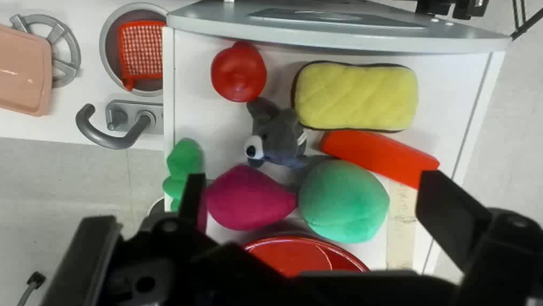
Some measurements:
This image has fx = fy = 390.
From the viewpoint of this shot, is the grey plush at (x=278, y=139) under 60 cm away? True or false? true
how far away is the red bowl at (x=305, y=258) from the camera in this shot
No need to be exact. Its depth is about 38 cm.
Where along the depth axis is the red pepper at (x=239, y=71), counting from the camera? No need to be exact. It's about 26 cm away.
How far is pixel (x=178, y=119) from me, looking through this camera? No need to be exact. Looks like 33 cm.
Of the pink plush at (x=249, y=198) and the raised curved panel at (x=339, y=33), which one is farther from the camera? Looks like the pink plush.
